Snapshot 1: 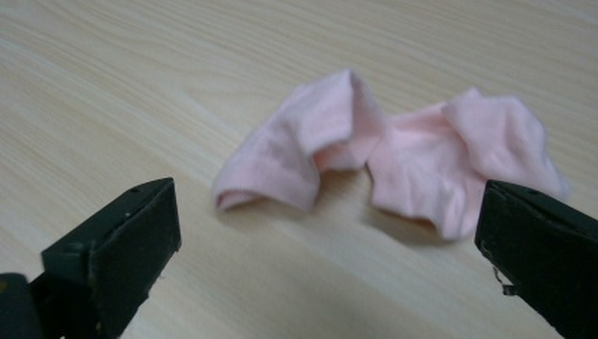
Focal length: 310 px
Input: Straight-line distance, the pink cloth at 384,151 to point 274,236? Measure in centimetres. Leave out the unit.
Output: 9
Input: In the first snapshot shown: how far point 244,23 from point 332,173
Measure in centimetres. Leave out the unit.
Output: 16
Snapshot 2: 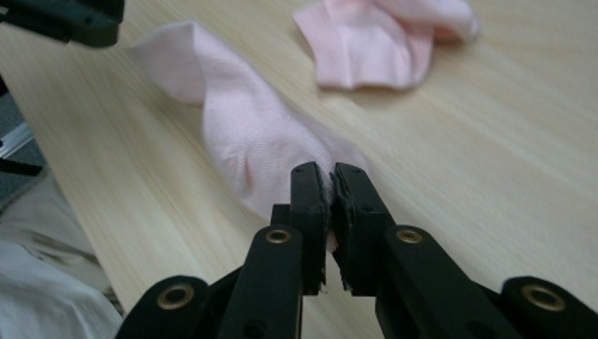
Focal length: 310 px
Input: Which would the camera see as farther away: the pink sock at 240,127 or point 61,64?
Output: point 61,64
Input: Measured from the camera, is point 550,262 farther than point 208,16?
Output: no
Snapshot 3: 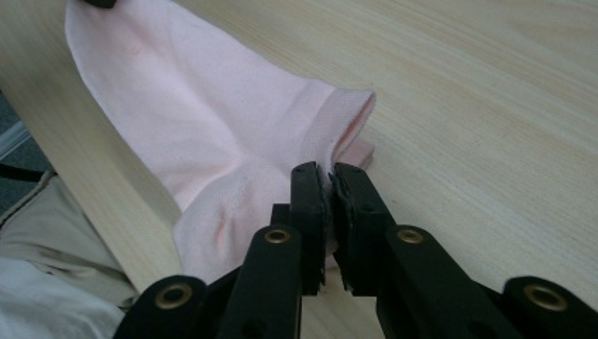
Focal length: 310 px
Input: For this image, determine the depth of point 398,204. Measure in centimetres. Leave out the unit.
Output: 14
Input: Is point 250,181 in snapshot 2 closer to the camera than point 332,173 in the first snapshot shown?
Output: yes
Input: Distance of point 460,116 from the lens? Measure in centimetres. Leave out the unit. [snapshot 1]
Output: 17
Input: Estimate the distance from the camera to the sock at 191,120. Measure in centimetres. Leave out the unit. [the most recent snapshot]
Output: 16
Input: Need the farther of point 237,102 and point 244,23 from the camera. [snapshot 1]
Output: point 244,23
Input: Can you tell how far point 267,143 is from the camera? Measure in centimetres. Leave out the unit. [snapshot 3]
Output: 13
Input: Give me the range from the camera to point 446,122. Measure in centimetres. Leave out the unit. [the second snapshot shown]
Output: 16
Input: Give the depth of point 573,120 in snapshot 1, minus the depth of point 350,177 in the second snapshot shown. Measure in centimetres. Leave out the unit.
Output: 12
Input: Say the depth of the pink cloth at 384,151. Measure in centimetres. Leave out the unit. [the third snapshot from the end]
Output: 19
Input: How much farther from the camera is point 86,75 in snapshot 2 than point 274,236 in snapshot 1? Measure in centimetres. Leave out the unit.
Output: 6
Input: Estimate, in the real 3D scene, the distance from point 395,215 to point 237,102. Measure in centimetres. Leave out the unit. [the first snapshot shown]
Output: 13
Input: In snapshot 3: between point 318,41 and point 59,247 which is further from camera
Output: point 59,247
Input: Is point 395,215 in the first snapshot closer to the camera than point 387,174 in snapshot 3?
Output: no
